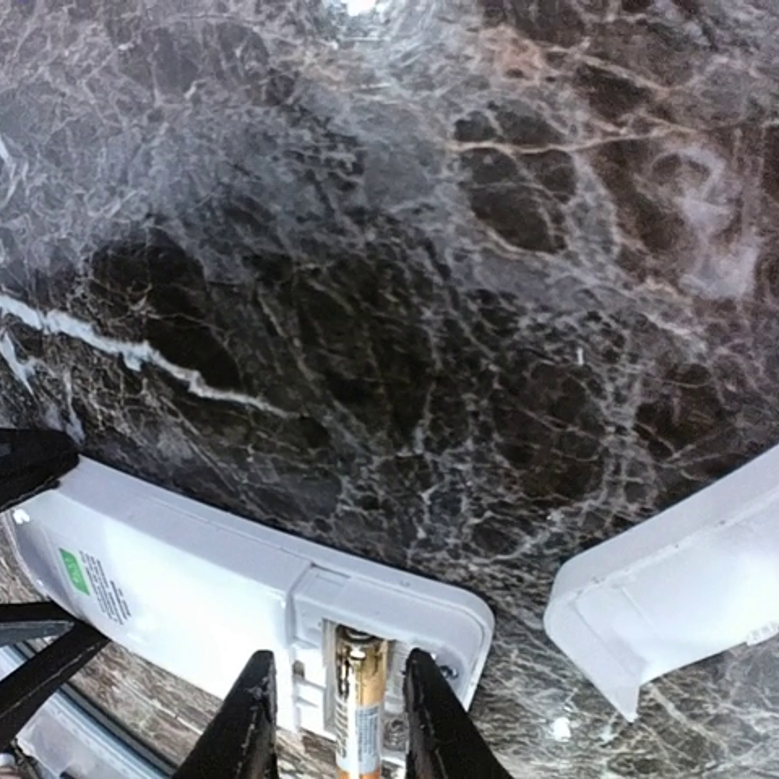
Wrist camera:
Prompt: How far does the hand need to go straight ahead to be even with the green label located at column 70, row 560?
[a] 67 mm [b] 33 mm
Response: [b] 33 mm

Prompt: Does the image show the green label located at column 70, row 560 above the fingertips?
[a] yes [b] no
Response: [a] yes

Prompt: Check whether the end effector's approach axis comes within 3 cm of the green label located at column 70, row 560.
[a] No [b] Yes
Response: [a] No

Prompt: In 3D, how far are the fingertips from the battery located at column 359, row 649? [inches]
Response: 0.2 in

